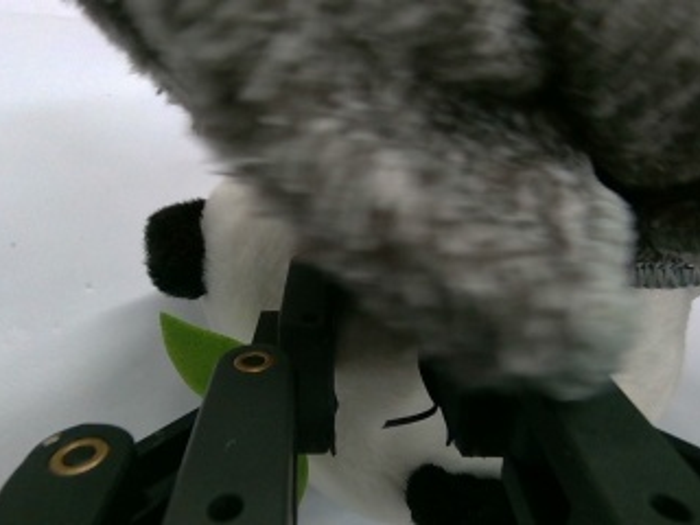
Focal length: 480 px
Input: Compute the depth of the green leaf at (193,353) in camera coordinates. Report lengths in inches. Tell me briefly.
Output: The range from the camera to the green leaf at (193,353) is 4.9 inches.
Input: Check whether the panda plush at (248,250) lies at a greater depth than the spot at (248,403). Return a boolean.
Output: true
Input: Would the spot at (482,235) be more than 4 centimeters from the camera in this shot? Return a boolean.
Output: true
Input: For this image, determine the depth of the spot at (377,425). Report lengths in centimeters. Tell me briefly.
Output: The spot at (377,425) sits 9.7 centimeters from the camera.
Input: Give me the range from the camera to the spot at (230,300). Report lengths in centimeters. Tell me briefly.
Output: The range from the camera to the spot at (230,300) is 12.8 centimeters.
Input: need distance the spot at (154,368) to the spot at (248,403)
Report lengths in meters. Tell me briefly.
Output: The distance of the spot at (154,368) from the spot at (248,403) is about 0.106 meters.
